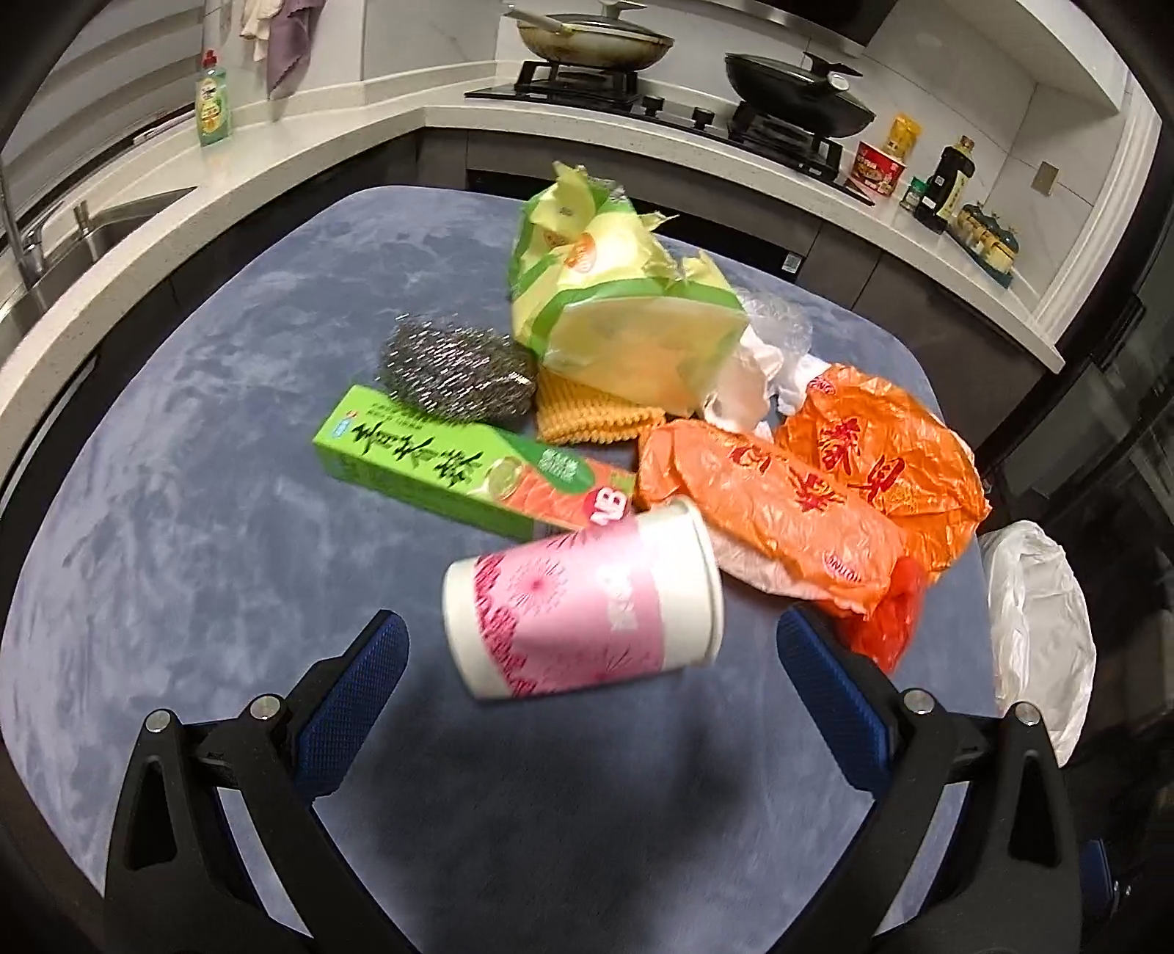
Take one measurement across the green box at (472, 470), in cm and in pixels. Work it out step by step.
Real size ≈ 4.5 cm
Opposite edges: (457, 520), (487, 424)
Size in pixels = √((487 − 457)² + (520 − 424)²) = 101 px
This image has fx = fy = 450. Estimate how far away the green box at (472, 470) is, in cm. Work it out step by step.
Depth = focal length × real size / size in pixels = 450 × 4.5 / 101 = 20.0 cm
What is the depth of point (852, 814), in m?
0.148
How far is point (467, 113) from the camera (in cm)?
53.4
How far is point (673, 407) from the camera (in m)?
0.238
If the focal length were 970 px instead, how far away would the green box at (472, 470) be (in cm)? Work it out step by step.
Depth = focal length × real size / size in pixels = 970 × 4.5 / 101 = 43.2 cm
